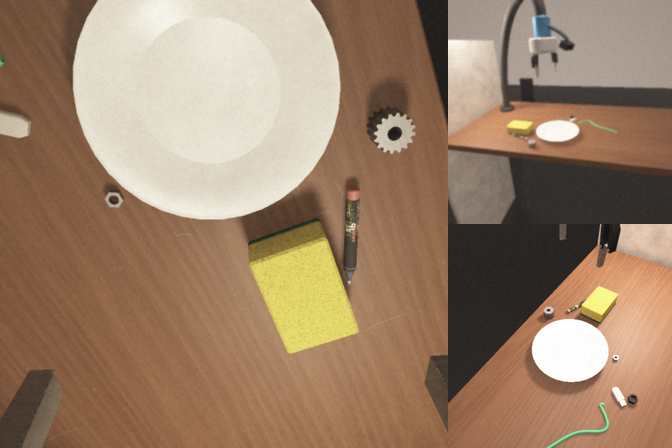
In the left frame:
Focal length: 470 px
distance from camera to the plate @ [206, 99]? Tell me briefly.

Its depth is about 35.3 cm.

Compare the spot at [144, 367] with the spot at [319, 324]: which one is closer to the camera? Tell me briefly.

Looks like the spot at [319, 324].

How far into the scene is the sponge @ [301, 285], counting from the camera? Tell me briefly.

38.1 cm or so.

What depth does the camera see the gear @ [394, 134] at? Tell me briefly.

Its depth is about 35.1 cm.

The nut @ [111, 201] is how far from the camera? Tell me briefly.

39.2 cm.

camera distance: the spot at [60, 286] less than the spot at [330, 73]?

No.

